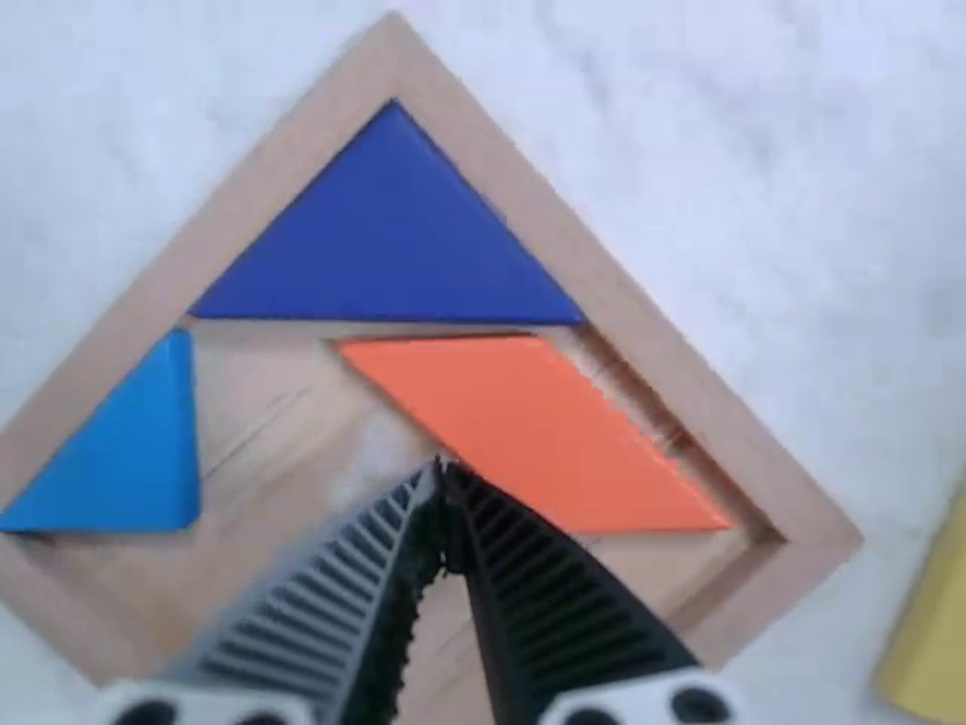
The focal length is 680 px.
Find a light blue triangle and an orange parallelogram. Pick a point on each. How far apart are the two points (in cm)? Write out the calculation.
Light blue triangle: at (127, 452), depth ≈ 11.7 cm
Orange parallelogram: at (530, 429), depth ≈ 11.6 cm
Difference in the image plane ≈ 6.9 cm
Depth difference = 11.7 - 11.6 = 0.1 cm
Distance = √(difference in the image plane² + depth difference²) = √(6.9² + 0.1²) = 6.9 cm
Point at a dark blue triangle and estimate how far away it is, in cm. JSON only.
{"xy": [387, 228], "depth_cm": 10.9}
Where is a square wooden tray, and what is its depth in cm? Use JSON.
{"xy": [682, 394], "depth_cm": 11.3}
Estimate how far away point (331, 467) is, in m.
0.123
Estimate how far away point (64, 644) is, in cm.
12.5
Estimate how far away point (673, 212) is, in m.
0.116
